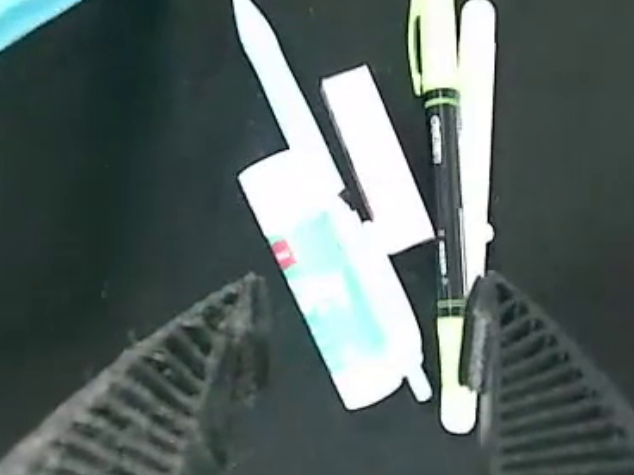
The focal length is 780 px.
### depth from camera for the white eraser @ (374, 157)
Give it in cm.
about 26.6 cm

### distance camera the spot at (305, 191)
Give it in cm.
about 26.2 cm

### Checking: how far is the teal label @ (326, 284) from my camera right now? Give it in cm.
about 26.0 cm

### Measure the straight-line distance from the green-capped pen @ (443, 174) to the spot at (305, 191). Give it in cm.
about 4.7 cm

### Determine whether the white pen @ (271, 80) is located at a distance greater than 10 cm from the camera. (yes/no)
yes

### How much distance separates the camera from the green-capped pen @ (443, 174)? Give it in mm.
about 264 mm

